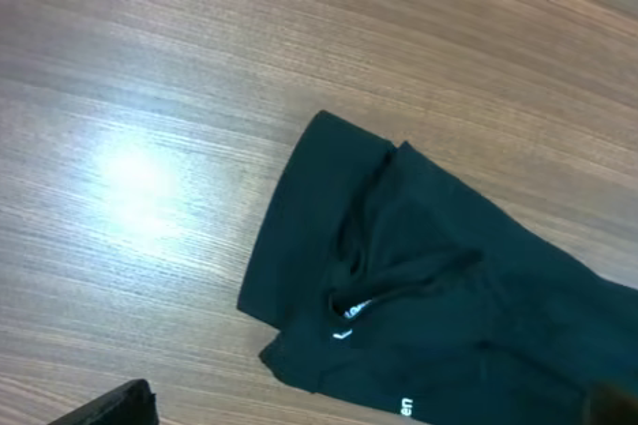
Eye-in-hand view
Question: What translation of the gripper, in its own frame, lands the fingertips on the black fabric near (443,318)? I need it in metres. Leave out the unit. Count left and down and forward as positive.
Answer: (-0.062, 0.156, 0.251)

